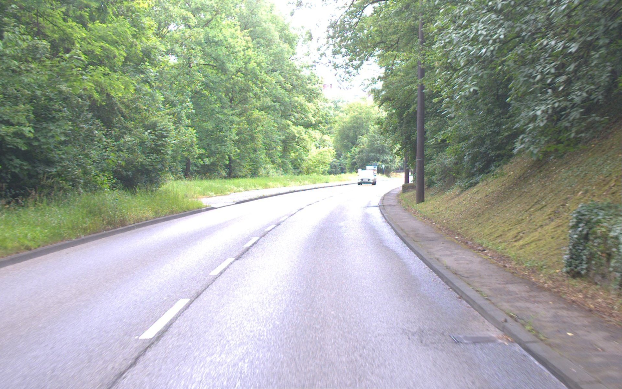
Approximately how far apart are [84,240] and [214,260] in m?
4.33

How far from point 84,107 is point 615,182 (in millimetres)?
13064

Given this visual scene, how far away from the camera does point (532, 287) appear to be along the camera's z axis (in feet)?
45.3

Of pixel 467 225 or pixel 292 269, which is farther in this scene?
pixel 467 225

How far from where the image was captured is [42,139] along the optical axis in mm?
23494

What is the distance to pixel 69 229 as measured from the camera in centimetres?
2218

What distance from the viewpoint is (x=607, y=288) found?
12816mm

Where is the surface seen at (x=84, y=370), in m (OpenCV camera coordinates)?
(-1.71, 1.37, 8.48)

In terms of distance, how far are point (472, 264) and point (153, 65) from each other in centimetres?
2458

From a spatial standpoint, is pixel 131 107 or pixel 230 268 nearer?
pixel 230 268

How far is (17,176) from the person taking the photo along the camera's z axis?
2332 cm

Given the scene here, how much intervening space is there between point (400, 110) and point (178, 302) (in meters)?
46.4

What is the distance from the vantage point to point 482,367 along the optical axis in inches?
347

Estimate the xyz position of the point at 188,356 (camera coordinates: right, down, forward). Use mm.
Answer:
(-995, 1363, 9188)

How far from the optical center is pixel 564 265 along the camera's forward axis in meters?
14.9

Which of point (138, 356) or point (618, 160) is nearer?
point (138, 356)

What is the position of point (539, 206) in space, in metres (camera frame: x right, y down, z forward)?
(4.63, 0.31, 22.30)

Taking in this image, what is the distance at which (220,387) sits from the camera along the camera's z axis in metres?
7.96

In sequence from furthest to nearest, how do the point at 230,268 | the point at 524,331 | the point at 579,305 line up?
the point at 230,268, the point at 579,305, the point at 524,331

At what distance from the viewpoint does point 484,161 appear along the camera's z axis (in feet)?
127

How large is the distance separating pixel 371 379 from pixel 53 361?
2.59 metres

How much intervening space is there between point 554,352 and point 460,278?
6.09 meters

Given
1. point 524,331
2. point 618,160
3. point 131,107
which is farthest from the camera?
point 131,107
